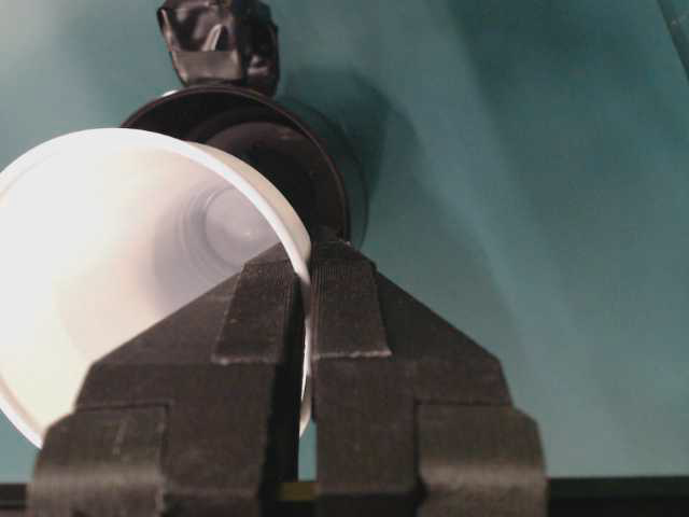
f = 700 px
distance pixel (107, 321) to the paper cup located at (117, 259) (metres) = 0.016
